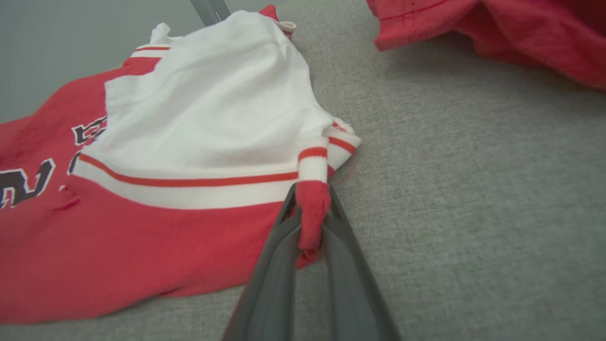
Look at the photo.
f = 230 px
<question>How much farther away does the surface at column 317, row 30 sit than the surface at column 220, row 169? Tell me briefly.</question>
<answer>It's 8.5 cm farther away.</answer>
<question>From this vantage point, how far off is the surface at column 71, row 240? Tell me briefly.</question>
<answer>The camera is 11.2 cm from the surface at column 71, row 240.</answer>
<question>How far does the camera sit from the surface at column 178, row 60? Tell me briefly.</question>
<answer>Depth: 12.1 cm.</answer>
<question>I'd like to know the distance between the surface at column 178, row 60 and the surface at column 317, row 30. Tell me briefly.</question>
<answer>Approximately 11.9 cm.</answer>
